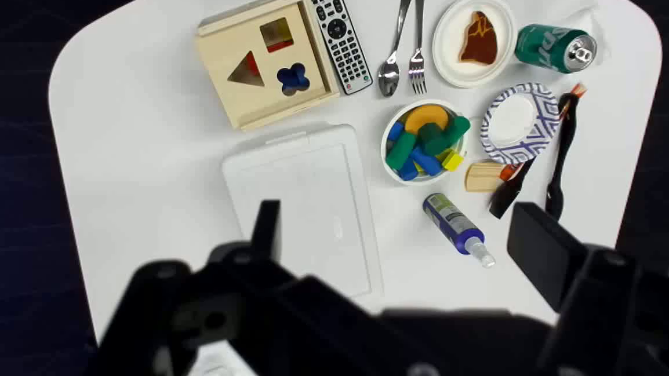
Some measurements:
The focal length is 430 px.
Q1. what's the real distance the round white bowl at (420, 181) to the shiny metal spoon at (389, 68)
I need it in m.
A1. 0.201

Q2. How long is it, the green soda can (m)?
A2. 0.120

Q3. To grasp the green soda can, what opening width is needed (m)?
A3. 0.062

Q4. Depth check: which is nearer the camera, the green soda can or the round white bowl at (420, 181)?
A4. green soda can

